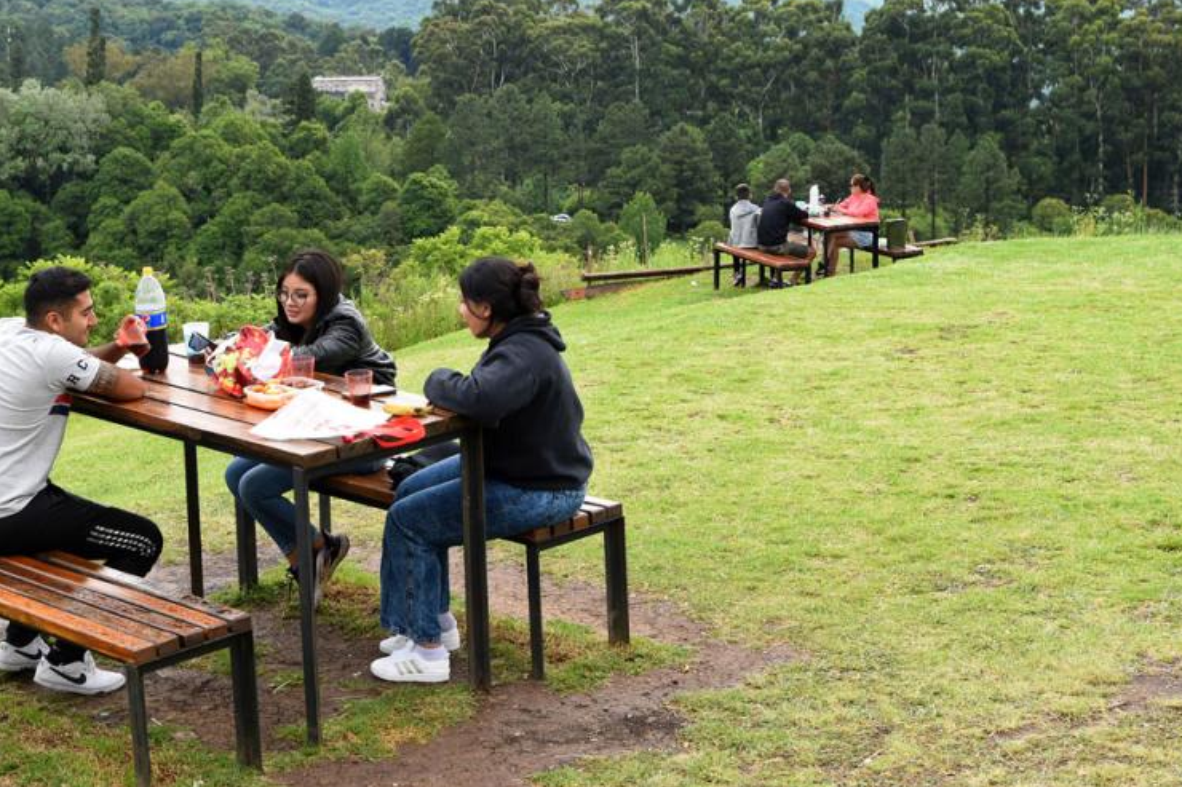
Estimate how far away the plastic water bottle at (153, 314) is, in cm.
588.7
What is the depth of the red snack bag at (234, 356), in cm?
562.5
